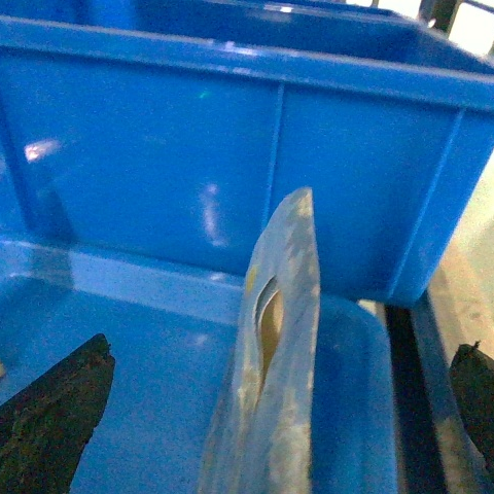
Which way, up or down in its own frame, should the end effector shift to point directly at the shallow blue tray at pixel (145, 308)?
The gripper should go down.

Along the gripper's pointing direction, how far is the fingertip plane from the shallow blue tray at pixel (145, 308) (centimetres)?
About 17.2cm along the axis.

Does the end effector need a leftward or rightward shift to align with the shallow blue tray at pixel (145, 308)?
Confirmed: left.

